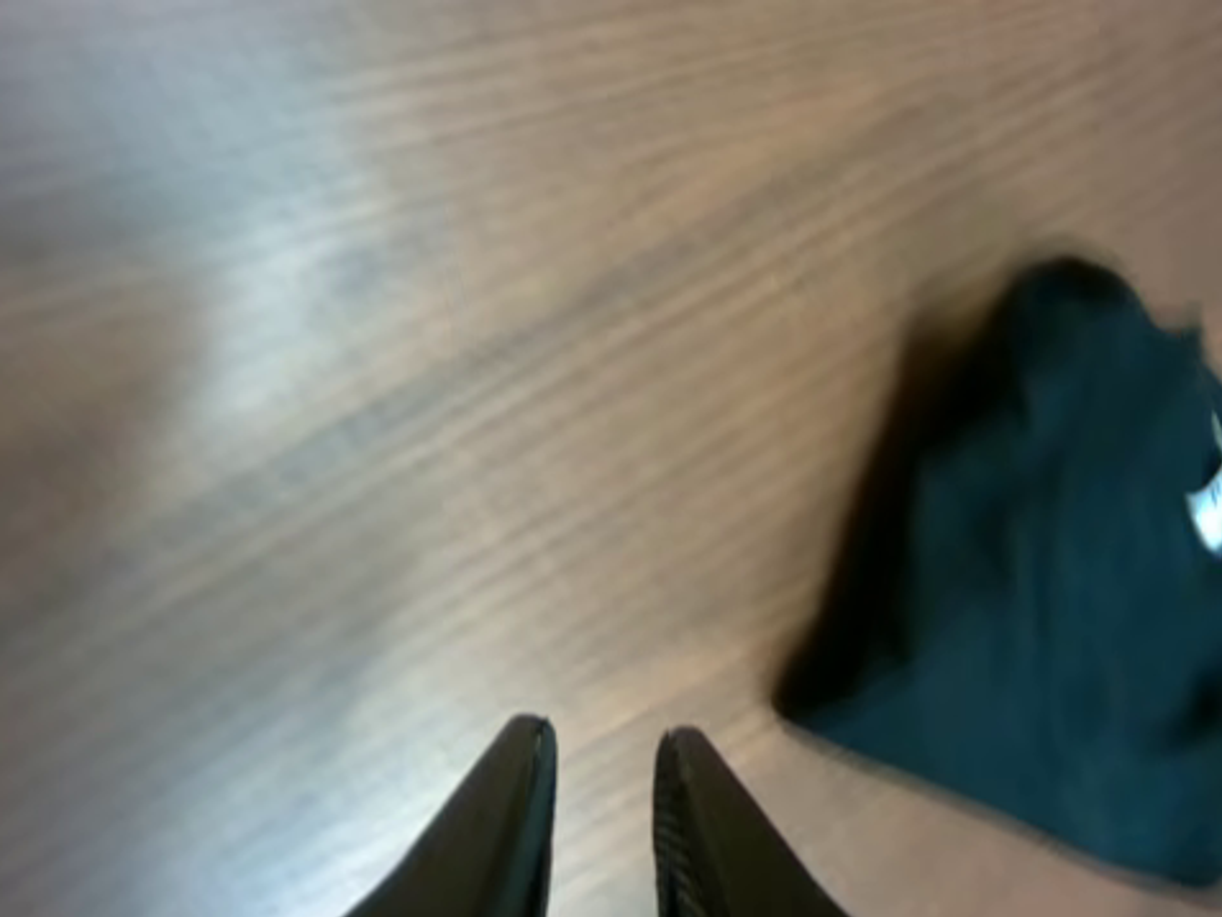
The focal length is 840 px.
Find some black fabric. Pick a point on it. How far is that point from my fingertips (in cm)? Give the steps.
Where the fingertips would meet: at (602, 758), depth ≈ 9.5 cm
Black fabric: at (1082, 667), depth ≈ 27.2 cm
Forward = object depth − fingertip depth = 27.2 − 9.5 = 17.7 cm
Right of the fingertips ≈ 15.6 cm
Down from the fingertips ≈ 3.3 cm
Total distance = √(forward² + right² + down²) = √(17.7² + 15.6² + 3.3²) = 23.8 cm
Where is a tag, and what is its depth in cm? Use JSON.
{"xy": [1218, 508], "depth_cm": 28.8}
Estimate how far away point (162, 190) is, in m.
0.15
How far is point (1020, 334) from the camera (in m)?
0.25
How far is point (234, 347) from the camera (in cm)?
16.0
